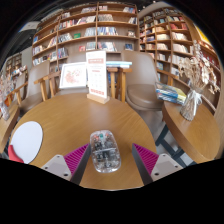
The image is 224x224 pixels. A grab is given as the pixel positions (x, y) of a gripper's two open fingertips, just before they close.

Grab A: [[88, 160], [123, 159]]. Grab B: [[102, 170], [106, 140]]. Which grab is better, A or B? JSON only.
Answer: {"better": "A", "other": "too_narrow"}

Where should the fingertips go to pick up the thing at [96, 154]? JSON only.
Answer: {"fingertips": [[87, 156], [121, 150]]}

